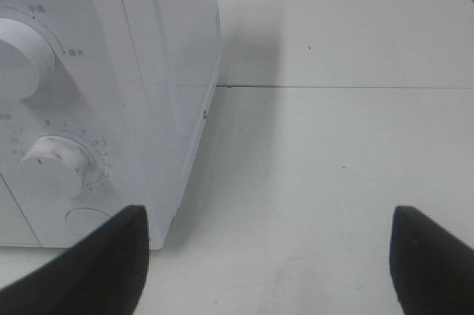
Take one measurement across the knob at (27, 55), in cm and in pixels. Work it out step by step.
Physical size: about 3.4 cm
Edge pixels: (27, 25), (27, 96)
Size in the image = 96 - 25 = 71 px
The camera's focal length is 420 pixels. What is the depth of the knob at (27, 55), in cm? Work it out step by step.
Distance from the camera = focal length * physical size / size in the image = 420 * 3.4 / 71 = 20.1 cm
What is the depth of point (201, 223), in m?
0.36
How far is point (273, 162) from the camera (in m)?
0.42
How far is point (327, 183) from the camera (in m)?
0.39
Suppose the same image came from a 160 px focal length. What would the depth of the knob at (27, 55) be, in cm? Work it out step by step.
Distance from the camera = focal length * physical size / size in the image = 160 * 3.4 / 71 = 7.7 cm
